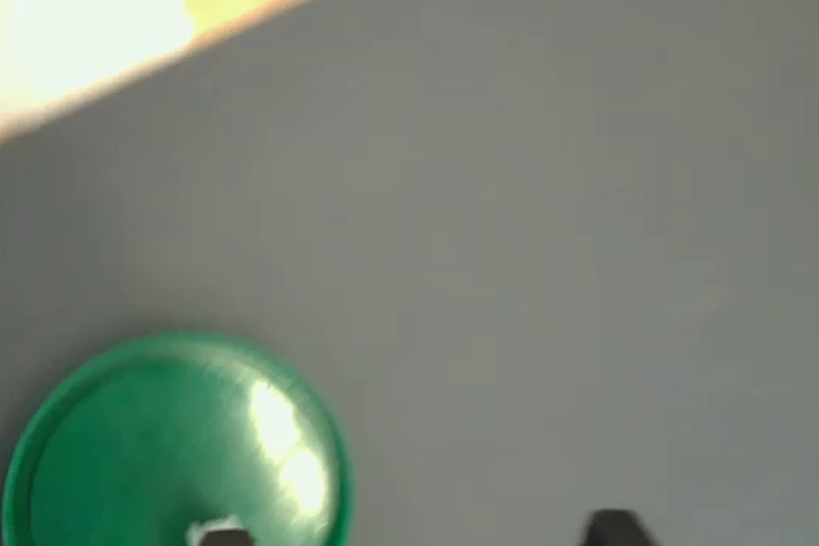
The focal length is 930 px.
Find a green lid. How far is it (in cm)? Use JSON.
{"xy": [178, 431], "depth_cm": 24.4}
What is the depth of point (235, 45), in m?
0.24
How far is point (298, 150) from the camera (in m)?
0.25
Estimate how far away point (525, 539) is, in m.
0.28
